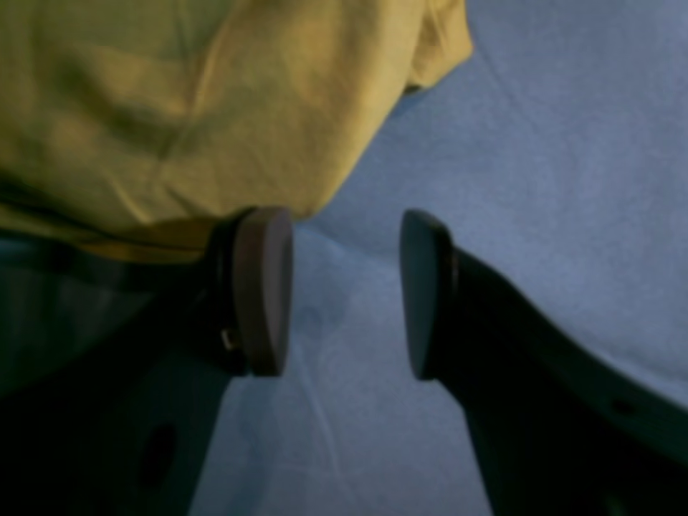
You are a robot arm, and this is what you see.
- Is the surface at (312, 267) in front of the surface at (598, 228), as seen from the camera? Format: JSON
- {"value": true}
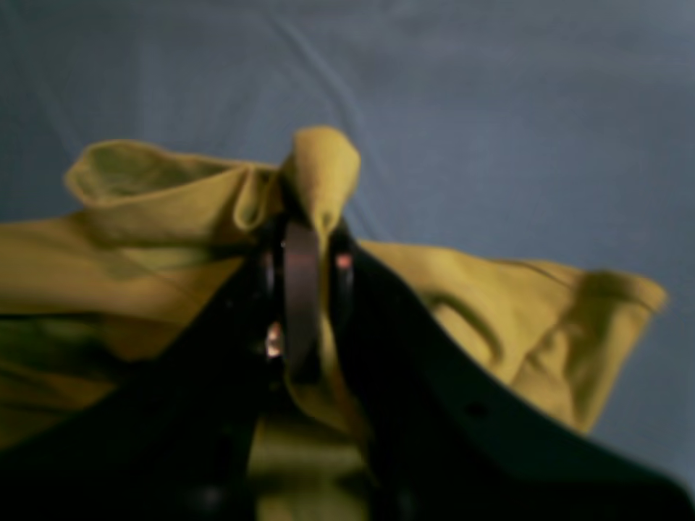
- Is the surface at (337, 247) in front of the surface at (542, 178), as seen from the camera? Format: JSON
- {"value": true}
